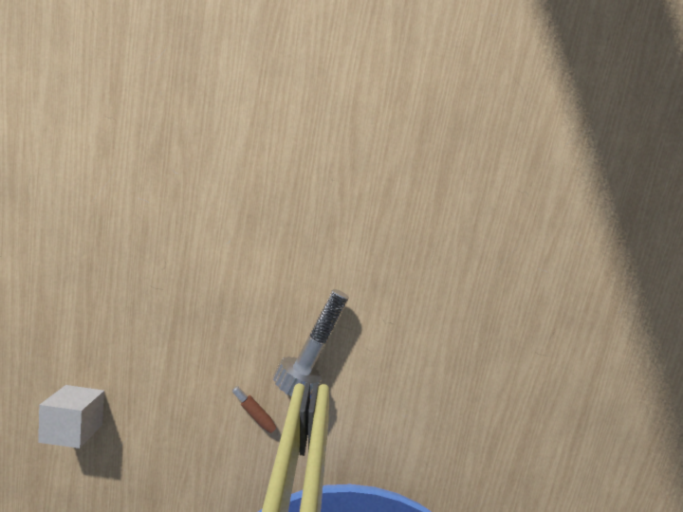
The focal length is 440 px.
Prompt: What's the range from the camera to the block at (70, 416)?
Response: 0.272 m

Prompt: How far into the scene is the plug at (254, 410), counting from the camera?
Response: 0.289 m

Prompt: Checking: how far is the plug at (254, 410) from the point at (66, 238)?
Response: 0.164 m

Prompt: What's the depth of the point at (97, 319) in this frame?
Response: 0.288 m

